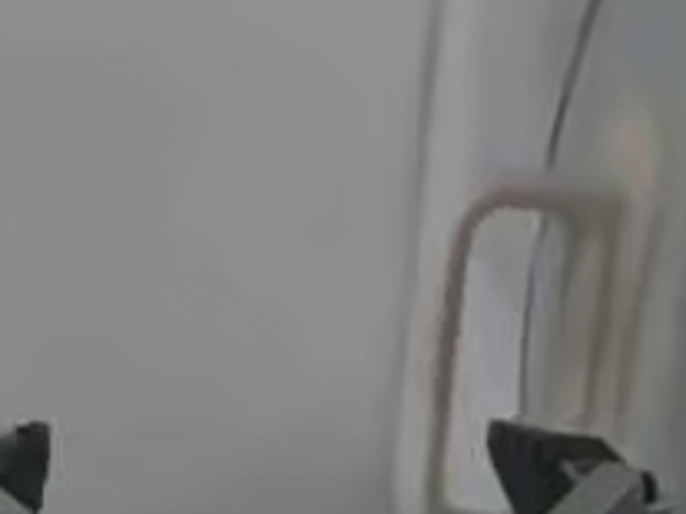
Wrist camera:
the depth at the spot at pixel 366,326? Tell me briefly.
Close to 68.6 cm.
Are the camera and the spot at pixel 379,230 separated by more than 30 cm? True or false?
true
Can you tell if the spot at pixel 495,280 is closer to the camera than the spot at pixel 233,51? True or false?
true
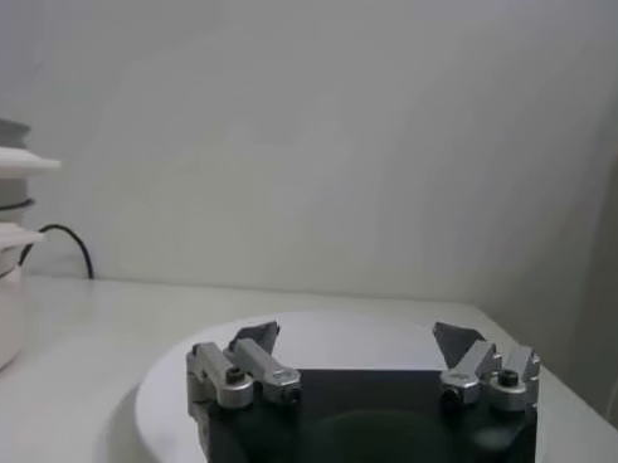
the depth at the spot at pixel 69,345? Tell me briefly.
Close to 44.5 cm.
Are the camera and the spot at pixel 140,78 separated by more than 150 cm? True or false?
false
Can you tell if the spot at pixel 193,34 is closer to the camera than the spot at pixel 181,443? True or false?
false
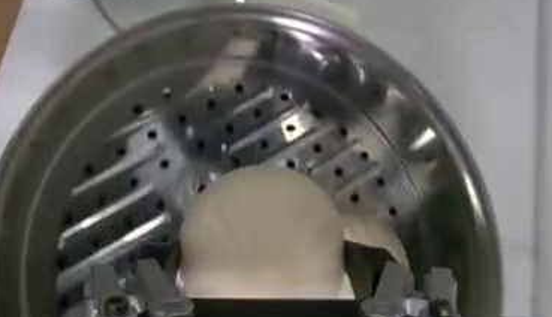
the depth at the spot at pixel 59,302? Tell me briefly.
Close to 30.4 cm.
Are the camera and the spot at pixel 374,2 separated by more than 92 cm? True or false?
false
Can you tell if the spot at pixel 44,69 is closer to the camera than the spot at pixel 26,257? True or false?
false
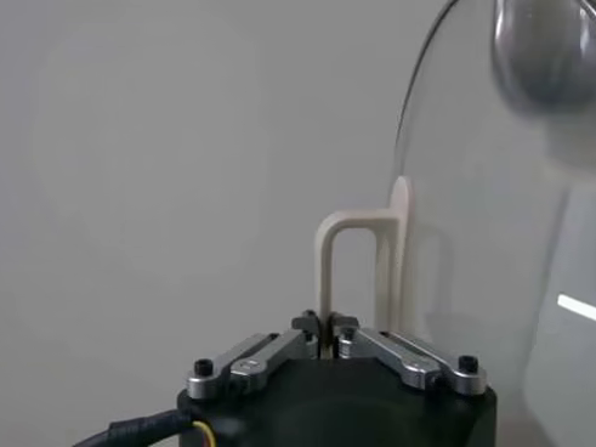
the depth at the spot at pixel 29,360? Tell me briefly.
Close to 68.9 cm.
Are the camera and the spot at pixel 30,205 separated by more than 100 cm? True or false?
false
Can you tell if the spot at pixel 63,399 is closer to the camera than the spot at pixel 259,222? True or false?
false
